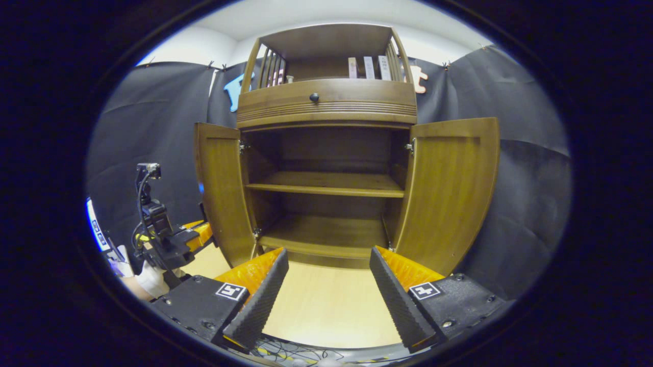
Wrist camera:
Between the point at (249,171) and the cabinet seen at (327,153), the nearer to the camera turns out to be the point at (249,171).
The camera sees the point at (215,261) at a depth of 55.6 cm.
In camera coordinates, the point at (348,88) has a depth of 37.6 cm.
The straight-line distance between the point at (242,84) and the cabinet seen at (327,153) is 56.2 cm.
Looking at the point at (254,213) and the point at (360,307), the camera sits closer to the point at (360,307).
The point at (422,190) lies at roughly 35.7 cm from the camera.
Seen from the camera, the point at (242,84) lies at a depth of 42.0 cm.
